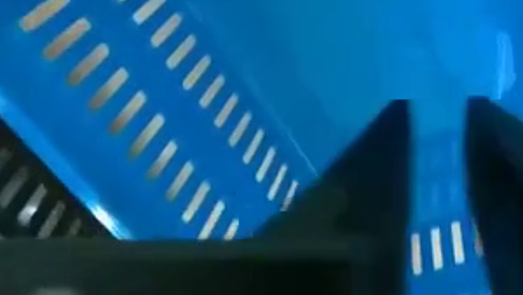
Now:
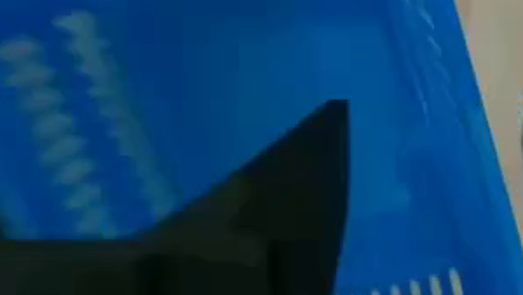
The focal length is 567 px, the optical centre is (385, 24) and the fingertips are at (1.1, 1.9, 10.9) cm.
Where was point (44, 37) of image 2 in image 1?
out of view
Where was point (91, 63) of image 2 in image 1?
[140, 5]
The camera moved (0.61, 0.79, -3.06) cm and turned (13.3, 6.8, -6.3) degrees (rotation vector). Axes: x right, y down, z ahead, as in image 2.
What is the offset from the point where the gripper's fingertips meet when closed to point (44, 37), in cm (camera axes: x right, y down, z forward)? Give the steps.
Match in image 1: out of view, so can't triangulate
Estimated depth ≈ 14.4 cm
Right of the camera = (x - centre x) * depth / focal length = (44 - 385) * 14.4 / 567 = -8.7 cm
Down from the camera = (y - centre y) * depth / focal length = (37 - 24) * 14.4 / 567 = 0.3 cm
Offset = (right, down, depth) - fingertips = (-8.7, 0.3, 14.4) - (1.1, 1.9, 10.9) = (-9.8, -1.6, 3.5) cm
Between the fingers? no
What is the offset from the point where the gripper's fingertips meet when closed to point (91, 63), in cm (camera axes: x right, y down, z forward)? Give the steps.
Match in image 1: (140, 5)
Lens distortion: small
With the camera's turn undone = (140, 5) rotated by (-13.3, -6.8, 6.3) degrees = (47, 108)
Disparity in y = 108 - 63 = 45 px
Pixels from centre = 108 - 24 = 84 px
Depth = (focal length * move down - pixels from centre * move ahead) / disparity = (567 * 0.79 - 84 * (-3.06)) / 45 = (447.93 - (-257.04)) / 45 = 704.97 / 45 = 15.7 cm
Right of the camera = (x - centre x) * depth / focal length = (91 - 385) * 15.7 / 567 = -8.1 cm
Down from the camera = (y - centre y) * depth / focal length = (63 - 24) * 15.7 / 567 = 1.1 cm
Offset = (right, down, depth) - fingertips = (-8.1, 1.1, 15.7) - (1.1, 1.9, 10.9) = (-9.2, -0.8, 4.8) cm
Between the fingers? no
